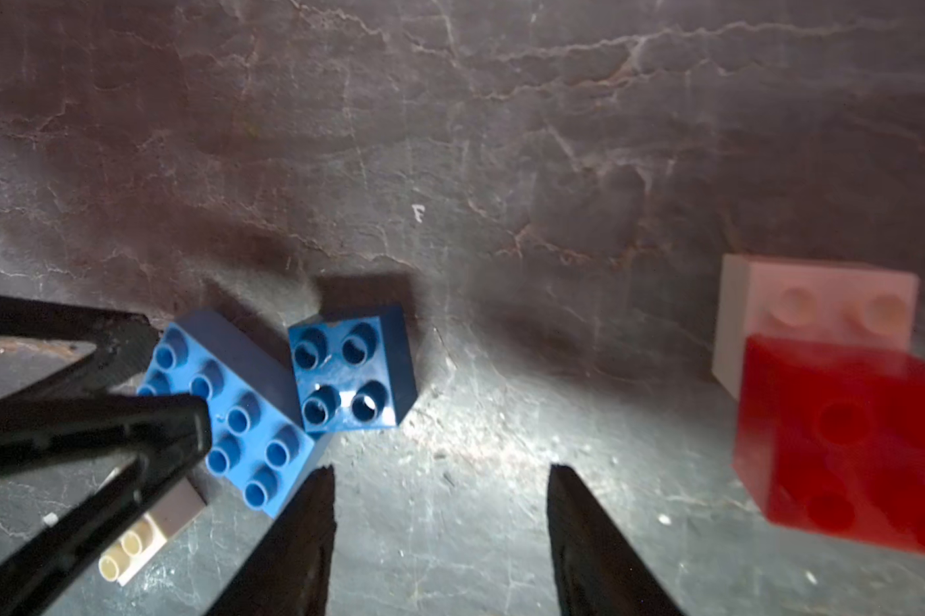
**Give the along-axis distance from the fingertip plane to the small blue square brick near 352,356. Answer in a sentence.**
Depth-wise, along the approach, the small blue square brick near 352,356 lies in front of the fingers by 41 mm.

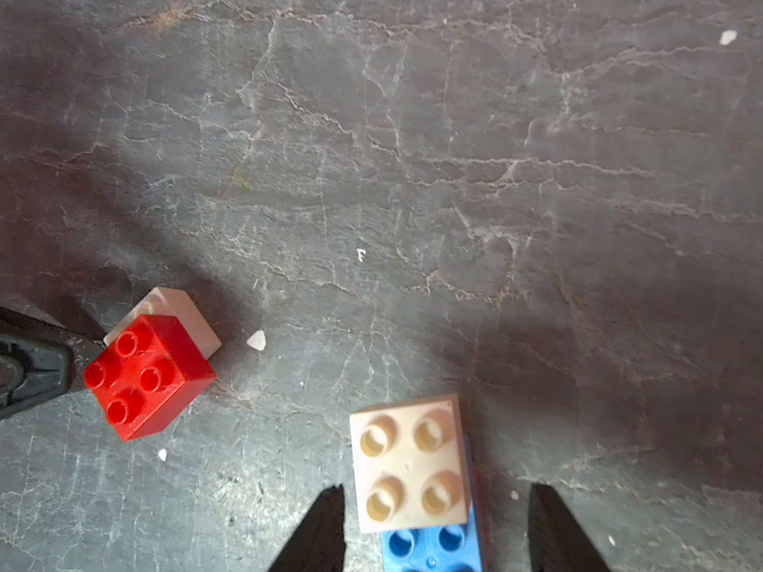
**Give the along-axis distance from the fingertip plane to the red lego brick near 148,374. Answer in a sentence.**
Depth-wise, along the approach, the red lego brick near 148,374 lies in front of the fingers by 68 mm.

